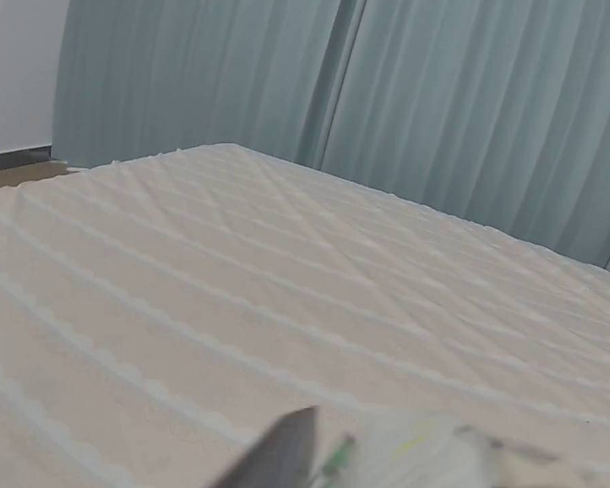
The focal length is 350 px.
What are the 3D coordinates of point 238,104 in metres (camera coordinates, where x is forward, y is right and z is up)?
(1.395, -0.284, 0.565)

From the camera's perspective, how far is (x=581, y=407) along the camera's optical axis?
31.9 cm

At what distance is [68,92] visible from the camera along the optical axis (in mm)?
1687

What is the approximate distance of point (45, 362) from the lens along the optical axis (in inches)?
10.28

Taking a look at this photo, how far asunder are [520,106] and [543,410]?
1.17 metres

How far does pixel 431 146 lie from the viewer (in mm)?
1238

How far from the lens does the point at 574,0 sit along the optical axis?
88.7cm

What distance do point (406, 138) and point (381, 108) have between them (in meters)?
0.15

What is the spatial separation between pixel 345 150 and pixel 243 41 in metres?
0.62

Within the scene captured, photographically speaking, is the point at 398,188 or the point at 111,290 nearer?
the point at 111,290

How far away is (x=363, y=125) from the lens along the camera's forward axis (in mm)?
1295

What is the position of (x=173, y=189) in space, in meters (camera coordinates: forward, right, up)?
(0.685, -0.262, 0.105)

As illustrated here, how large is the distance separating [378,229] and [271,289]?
1.190 ft

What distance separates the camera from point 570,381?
0.36 metres

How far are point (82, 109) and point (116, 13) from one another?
52.8 centimetres

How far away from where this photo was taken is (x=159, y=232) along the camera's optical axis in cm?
51.7

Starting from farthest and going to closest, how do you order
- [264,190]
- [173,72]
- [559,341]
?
[173,72]
[264,190]
[559,341]

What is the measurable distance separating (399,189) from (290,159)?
0.45 metres

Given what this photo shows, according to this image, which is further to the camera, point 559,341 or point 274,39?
point 274,39

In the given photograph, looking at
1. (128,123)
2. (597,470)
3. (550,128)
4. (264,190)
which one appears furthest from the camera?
(128,123)

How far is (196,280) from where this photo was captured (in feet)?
1.40

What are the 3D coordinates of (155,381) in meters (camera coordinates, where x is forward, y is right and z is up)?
(0.278, -0.126, -0.114)

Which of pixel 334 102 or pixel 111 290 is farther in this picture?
pixel 334 102
